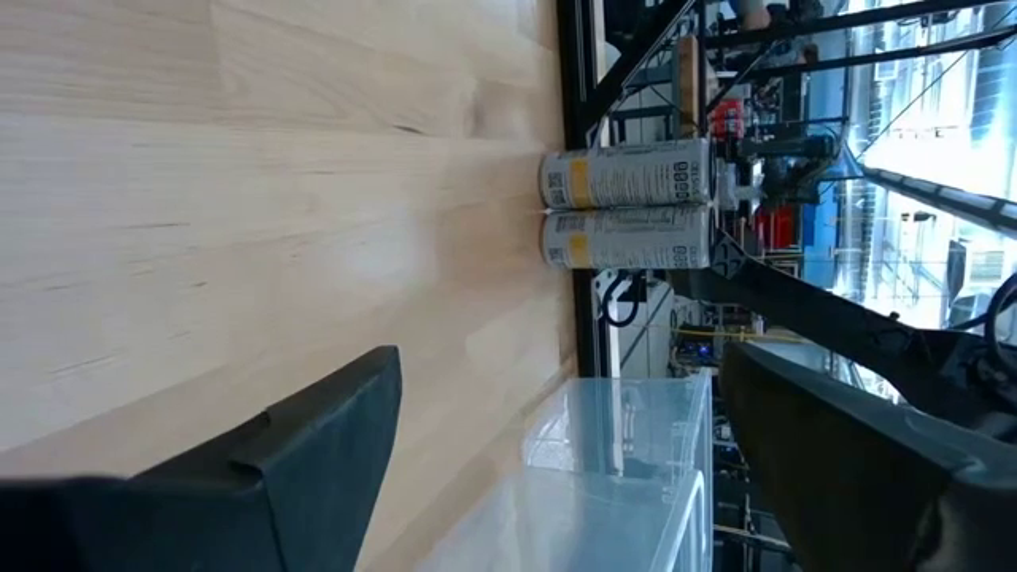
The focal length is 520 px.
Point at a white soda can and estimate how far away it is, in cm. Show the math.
Location: (630, 175)
Edge pixels: (540, 180), (708, 170)
Size in pixels = sqrt((708 - 540)^2 + (180 - 170)^2) = 168 px
Real size ≈ 14.7 cm
Distance = focal length * real size / size in pixels = 520 * 14.7 / 168 = 45.5 cm
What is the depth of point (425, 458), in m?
0.336
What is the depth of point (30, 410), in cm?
15.1
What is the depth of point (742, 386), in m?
0.097
